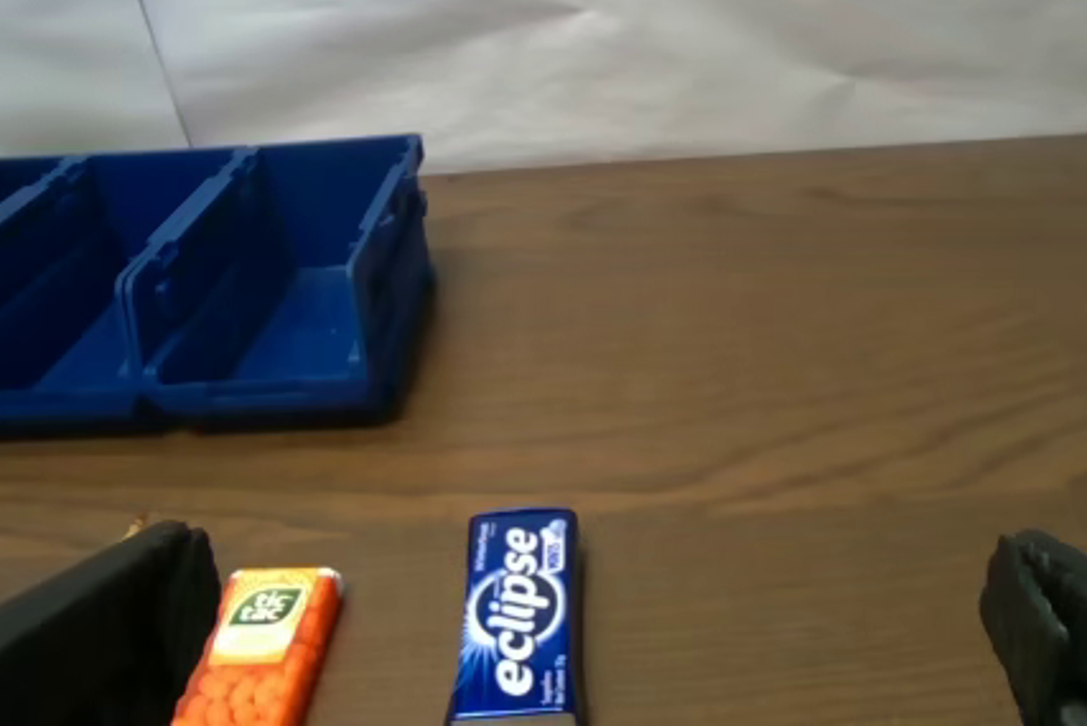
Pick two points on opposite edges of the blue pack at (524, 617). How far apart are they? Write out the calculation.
Real span ≈ 3.6 cm
Edge pixels: (464, 617), (579, 617)
Apparent span = 579 − 464 = 115 px
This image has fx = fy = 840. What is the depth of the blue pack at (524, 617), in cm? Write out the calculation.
Depth = focal length × real span ÷ apparent span = 840 × 3.6 ÷ 115 = 26.3 cm
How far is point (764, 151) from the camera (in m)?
0.621
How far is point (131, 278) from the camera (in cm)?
34.5
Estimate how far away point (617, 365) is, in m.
0.407
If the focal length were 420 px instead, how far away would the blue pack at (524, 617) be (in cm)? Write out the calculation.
Depth = focal length × real span ÷ apparent span = 420 × 3.6 ÷ 115 = 13.1 cm
